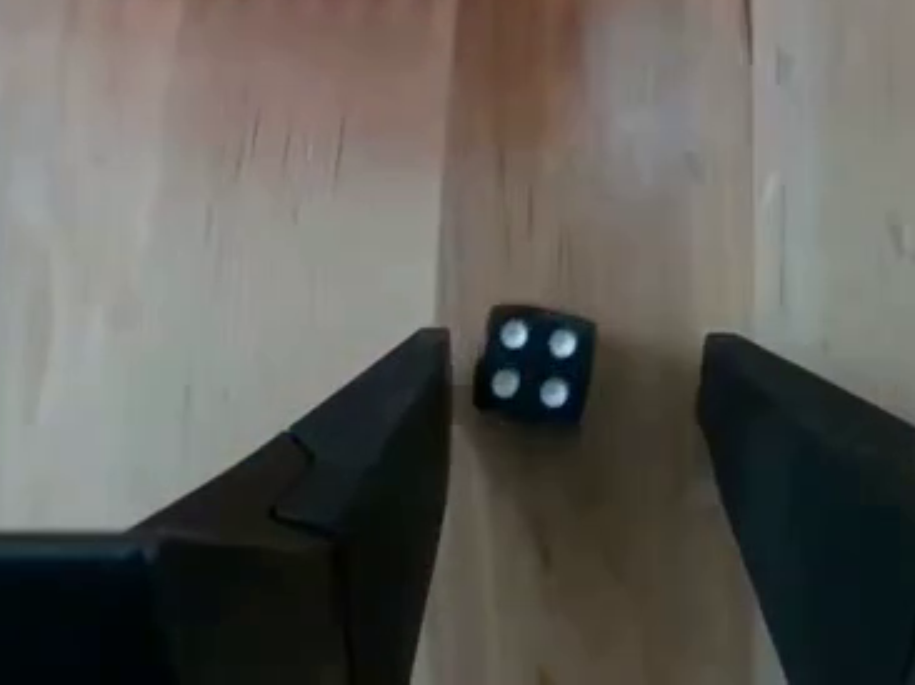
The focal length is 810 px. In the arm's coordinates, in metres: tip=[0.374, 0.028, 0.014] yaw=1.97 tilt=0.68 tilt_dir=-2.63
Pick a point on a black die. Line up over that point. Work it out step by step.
Black die: pixel (533, 366)
Where the gripper would land: (581, 383)
Gap right in the image ≈ -0.006 m
Gap up in the image ≈ 0.001 m
Image right, in the arm's axes = (cos(yaw), sin(yaw)) = (cos(1.97), sin(1.97)) = (-0.389, 0.921)
Image up, in the arm's axes = (-sin(yaw), cos(yaw)) = (-0.921, -0.389)
Move = gap right × image right + gap up × image up = -0.006 × (-0.389, 0.921) + 0.001 × (-0.921, -0.389) = (0.001, -0.006) m
Target = tip + move = (0.374, 0.028) + (0.001, -0.006) = (0.375, 0.022) m
Length of the move = √(0.001² + (-0.006)²) = 0.006 m
Lined up already (within 0.02 m)? 0.006 < 0.02, so yes
